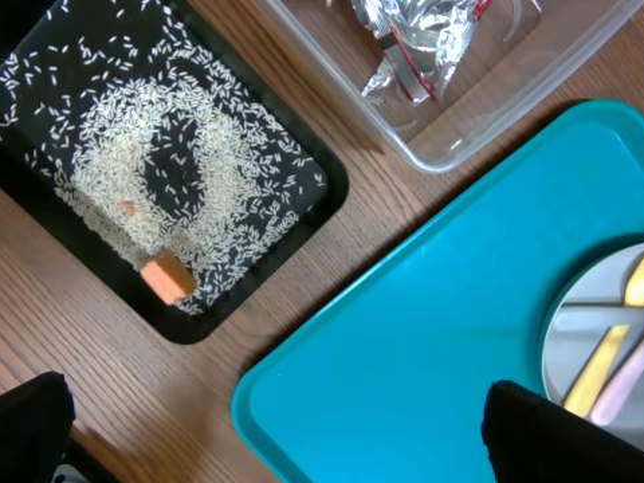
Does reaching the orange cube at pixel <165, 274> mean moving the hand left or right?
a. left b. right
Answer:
a.
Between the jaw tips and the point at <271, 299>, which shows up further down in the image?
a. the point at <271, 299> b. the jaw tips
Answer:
b.
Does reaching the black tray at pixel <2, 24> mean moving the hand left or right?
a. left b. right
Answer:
a.
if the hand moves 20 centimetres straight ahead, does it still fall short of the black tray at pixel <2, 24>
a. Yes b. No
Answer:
a.
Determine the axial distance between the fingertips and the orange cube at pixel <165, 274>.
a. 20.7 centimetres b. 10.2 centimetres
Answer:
a.
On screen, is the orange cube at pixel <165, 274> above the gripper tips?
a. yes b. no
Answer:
a.
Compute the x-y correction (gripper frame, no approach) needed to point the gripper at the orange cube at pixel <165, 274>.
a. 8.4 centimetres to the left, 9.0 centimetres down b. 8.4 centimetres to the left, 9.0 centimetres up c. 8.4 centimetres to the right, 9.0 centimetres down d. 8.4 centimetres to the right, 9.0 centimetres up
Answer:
a.
